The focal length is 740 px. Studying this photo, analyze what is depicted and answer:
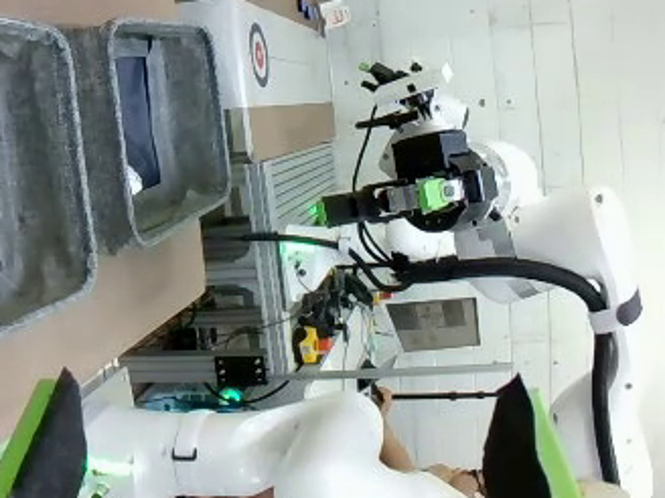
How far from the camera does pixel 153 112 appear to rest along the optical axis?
0.884 m

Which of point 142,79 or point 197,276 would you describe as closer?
point 142,79

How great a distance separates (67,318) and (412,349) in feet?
8.030

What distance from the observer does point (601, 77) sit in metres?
3.117

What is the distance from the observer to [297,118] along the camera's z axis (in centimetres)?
232.0

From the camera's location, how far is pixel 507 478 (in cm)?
12.8

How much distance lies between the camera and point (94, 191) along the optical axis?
657 millimetres

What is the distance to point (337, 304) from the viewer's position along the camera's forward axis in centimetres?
231.0

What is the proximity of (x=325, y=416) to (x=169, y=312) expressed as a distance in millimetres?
239

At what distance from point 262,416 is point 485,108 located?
2.603 meters

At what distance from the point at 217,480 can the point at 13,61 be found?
1.870 ft

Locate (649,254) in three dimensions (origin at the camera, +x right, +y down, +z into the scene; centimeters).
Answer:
(148.3, 3.5, 323.1)

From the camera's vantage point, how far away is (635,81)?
10.126ft

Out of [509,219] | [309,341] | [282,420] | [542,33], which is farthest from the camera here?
[542,33]

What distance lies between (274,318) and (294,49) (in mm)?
946

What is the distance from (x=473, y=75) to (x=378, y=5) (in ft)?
1.780

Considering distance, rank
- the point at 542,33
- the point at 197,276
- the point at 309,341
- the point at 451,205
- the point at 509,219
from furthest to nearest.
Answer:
the point at 542,33
the point at 309,341
the point at 197,276
the point at 509,219
the point at 451,205

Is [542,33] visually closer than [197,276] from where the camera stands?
No

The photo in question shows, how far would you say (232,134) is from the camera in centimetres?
184.4

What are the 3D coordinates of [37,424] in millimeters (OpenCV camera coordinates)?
(-49, 30, 115)

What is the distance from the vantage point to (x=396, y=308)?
115.91 inches

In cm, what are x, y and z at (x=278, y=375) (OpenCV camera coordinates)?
(-14.5, 35.1, 201.7)

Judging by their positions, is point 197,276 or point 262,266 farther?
point 262,266
